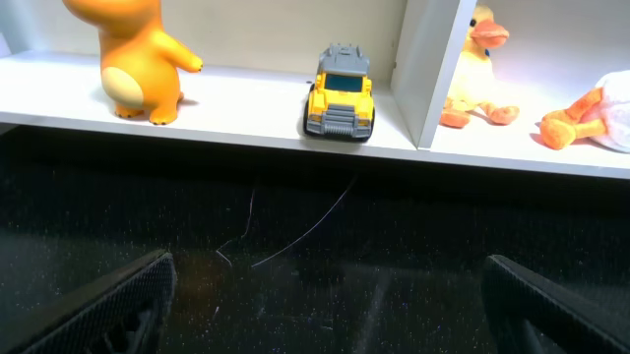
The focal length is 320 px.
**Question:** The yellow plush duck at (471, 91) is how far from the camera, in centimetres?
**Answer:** 33.6 centimetres

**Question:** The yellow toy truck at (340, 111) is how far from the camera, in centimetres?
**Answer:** 27.5 centimetres

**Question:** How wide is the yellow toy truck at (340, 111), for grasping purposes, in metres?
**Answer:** 0.055 metres

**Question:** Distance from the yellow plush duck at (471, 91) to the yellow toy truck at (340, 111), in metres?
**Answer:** 0.161 metres

